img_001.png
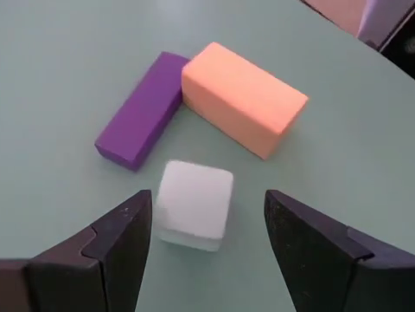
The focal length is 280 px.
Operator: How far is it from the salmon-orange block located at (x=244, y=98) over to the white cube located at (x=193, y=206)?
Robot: 60 mm
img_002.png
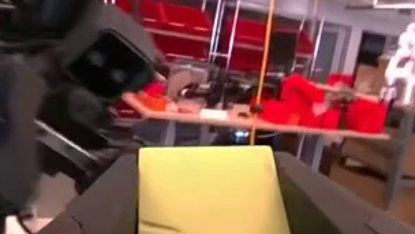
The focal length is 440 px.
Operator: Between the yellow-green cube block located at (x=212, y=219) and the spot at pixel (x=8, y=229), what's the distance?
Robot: 621 mm
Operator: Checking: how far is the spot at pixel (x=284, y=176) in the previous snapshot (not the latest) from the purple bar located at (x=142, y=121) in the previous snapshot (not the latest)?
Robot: 81 mm
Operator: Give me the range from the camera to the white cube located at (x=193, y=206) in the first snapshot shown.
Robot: 110 mm
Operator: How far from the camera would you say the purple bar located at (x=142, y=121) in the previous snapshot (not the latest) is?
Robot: 147 mm
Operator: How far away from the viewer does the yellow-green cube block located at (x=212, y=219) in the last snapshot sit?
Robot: 91 mm
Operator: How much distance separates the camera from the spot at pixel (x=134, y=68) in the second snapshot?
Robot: 279 mm
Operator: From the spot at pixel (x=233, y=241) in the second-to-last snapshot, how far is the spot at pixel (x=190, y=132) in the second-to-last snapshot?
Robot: 64 mm
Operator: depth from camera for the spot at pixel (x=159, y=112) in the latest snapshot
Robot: 2486 mm
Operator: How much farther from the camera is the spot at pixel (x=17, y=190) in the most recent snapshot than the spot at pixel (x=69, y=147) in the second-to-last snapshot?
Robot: 45 mm
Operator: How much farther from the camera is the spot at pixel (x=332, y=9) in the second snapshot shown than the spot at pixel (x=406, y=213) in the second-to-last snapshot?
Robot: 4972 mm
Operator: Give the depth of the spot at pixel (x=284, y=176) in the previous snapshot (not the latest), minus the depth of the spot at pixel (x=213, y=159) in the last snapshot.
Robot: 55 mm
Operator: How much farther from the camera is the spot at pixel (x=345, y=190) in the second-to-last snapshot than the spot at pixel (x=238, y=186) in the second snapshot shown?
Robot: 56 mm
